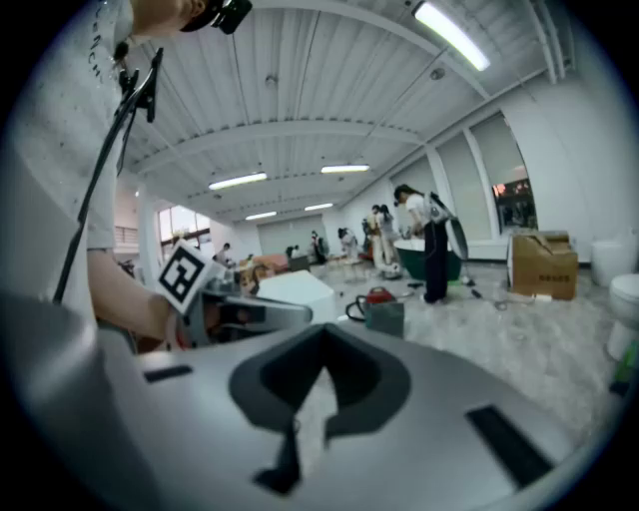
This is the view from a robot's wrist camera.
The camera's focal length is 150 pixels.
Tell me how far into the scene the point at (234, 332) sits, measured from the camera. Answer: I'd say 151 mm.
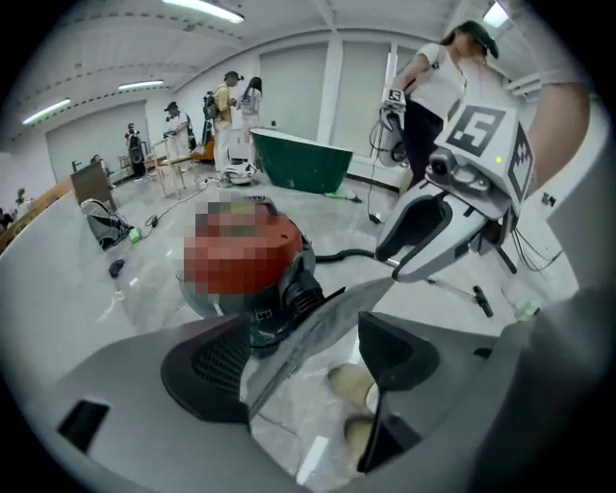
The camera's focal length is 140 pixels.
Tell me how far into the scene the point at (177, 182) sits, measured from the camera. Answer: I'd say 1692 mm.
